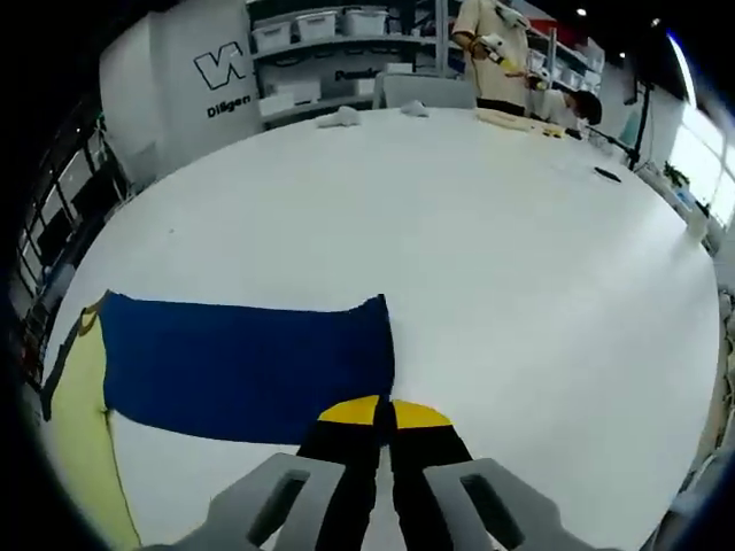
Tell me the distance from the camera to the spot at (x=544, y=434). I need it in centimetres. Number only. 10.3
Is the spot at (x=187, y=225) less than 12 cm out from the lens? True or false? False
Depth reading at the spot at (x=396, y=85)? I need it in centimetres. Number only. 72.1
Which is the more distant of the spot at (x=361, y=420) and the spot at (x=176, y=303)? spot at (x=176, y=303)
